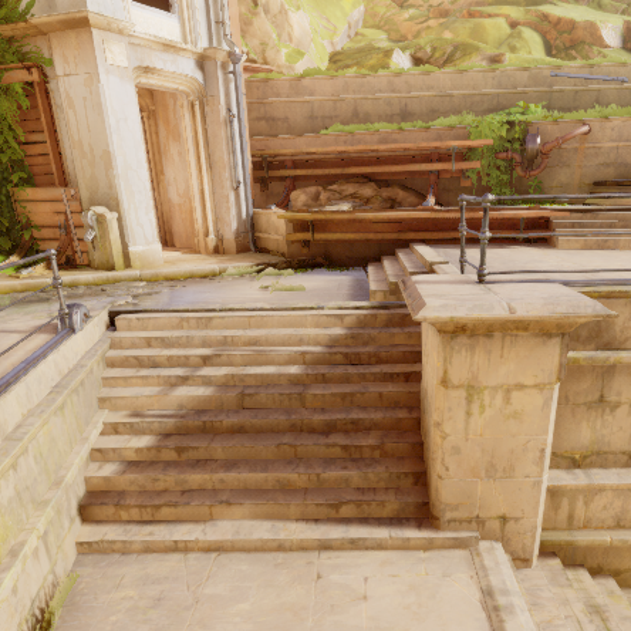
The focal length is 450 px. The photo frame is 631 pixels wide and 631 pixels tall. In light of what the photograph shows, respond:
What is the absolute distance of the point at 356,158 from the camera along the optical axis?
12.5 metres

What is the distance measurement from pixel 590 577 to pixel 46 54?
12303mm

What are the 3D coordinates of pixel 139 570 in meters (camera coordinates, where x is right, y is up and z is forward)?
(-1.70, -2.52, 4.53)

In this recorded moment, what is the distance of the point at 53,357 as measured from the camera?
510 cm

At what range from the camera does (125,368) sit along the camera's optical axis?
6.48 m

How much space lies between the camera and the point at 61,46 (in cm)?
918

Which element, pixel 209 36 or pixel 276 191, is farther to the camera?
pixel 276 191

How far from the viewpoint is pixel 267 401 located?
5793mm

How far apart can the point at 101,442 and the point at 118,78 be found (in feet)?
23.4

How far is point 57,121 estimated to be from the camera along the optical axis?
32.7 ft

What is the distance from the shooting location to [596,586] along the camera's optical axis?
4624 millimetres

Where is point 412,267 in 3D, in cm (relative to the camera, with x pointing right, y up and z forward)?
(158, 74, 721)

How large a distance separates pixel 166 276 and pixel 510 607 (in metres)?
8.13

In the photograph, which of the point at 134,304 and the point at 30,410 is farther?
the point at 134,304

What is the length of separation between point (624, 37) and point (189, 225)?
1864cm

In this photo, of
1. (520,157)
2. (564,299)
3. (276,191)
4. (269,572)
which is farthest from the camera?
(276,191)

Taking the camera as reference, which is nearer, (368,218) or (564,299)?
(564,299)

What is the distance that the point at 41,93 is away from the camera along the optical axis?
980cm

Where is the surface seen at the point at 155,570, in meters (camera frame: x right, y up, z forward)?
(-1.55, -2.52, 4.52)

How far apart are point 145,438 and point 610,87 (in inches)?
540

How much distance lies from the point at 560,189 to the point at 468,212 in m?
3.60

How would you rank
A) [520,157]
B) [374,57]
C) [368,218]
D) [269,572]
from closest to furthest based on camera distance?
1. [269,572]
2. [368,218]
3. [520,157]
4. [374,57]

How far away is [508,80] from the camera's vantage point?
39.8ft
